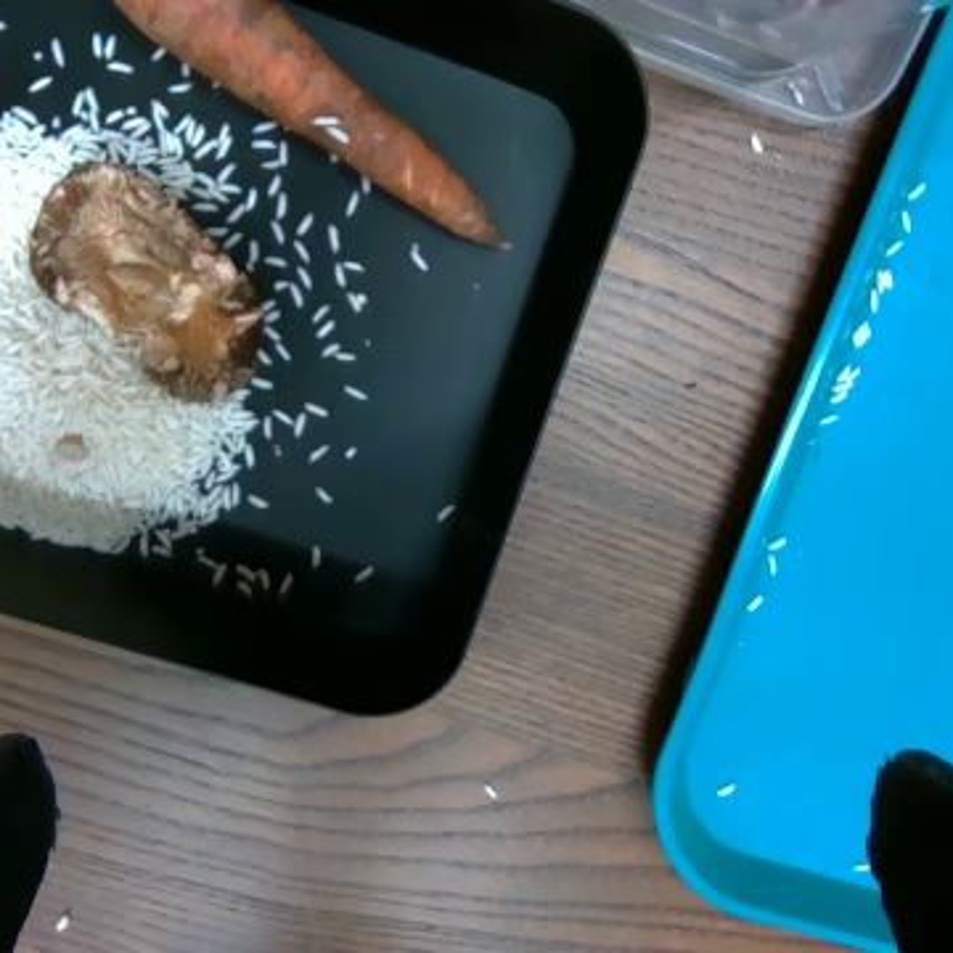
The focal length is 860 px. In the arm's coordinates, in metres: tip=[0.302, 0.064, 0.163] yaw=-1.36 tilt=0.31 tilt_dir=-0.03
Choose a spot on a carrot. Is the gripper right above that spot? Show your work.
Carrot: pixel (242, 41)
Going straight down, the gripper lands at: (419, 506)
Offset right in the picture ≈ -0.046 m
Offset up in the picture ≈ 0.123 m
Picture right, in the arm's axes = (cos(yaw), sin(yaw)) = (cos(-1.36), sin(-1.36)) = (0.209, -0.978)
Picture up, in the arm's axes = (-sin(yaw), cos(yaw)) = (0.978, 0.209)
Move = offset right * picture right + offset up * picture up = -0.046 * (0.209, -0.978) + 0.123 * (0.978, 0.209) = (0.111, 0.071) m
New position = tip + move = (0.302, 0.064) + (0.111, 0.071) = (0.413, 0.135) m
Length of the move = sqrt(0.111^2 + 0.071^2) = 0.132 m
Lined up (within 0.02 m)? 0.132 >= 0.02, so no
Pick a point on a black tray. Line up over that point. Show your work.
Black tray: pixel (506, 78)
Going straight down, the gripper lands at: (419, 506)
Offset right in the picture ≈ 0.024 m
Offset up in the picture ≈ 0.122 m
Picture right, in the arm's axes = (cos(yaw), sin(yaw)) = (cos(-1.36), sin(-1.36)) = (0.209, -0.978)
Picture up, in the arm's axes = (-sin(yaw), cos(yaw)) = (0.978, 0.209)
Move = offset right * picture right + offset up * picture up = 0.024 * (0.209, -0.978) + 0.122 * (0.978, 0.209) = (0.124, 0.002) m
New position = tip + move = (0.302, 0.064) + (0.124, 0.002) = (0.426, 0.066) m
Length of the move = sqrt(0.124^2 + 0.002^2) = 0.124 m
Already lined up (within 0.02 m)? 0.124 >= 0.02, so no
